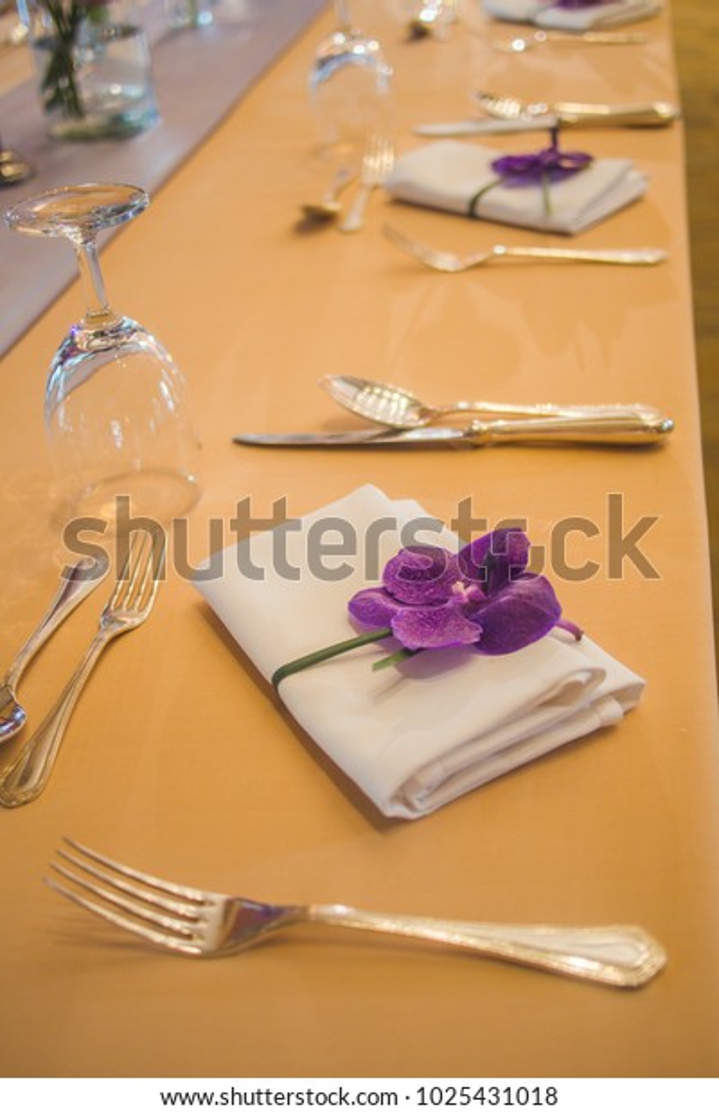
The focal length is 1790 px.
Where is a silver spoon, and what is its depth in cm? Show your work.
Position in the image: (421, 415)
Endpoints: (331, 397), (658, 415)
Apparent span = √((658 − 331)² + (415 − 397)²) = 327 px
Real span ≈ 16.7 cm
Distance = focal length × real span ÷ apparent span = 1790 × 16.7 ÷ 327 = 91.4 cm
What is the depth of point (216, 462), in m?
0.89
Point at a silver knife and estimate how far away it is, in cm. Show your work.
Position in the image: (484, 433)
Endpoints: (236, 441), (671, 426)
Apparent span = √((671 − 236)² + (441 − 426)²) = 435 px
Real span ≈ 21.1 cm
Distance = focal length × real span ÷ apparent span = 1790 × 21.1 ÷ 435 = 86.8 cm
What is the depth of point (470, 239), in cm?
114.0
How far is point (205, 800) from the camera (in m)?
0.67
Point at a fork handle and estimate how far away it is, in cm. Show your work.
Position in the image: (523, 942)
Endpoints: (311, 913), (664, 963)
Apparent span = √((664 − 311)² + (963 − 913)²) = 357 px
Real span ≈ 12.0 cm
Distance = focal length × real span ÷ apparent span = 1790 × 12.0 ÷ 357 = 60.2 cm
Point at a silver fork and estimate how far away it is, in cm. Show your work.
Position in the image: (256, 920)
Endpoints: (51, 883), (665, 958)
Apparent span = √((665 − 51)² + (958 − 883)²) = 619 px
Real span ≈ 21.2 cm
Distance = focal length × real span ÷ apparent span = 1790 × 21.2 ÷ 619 = 61.3 cm
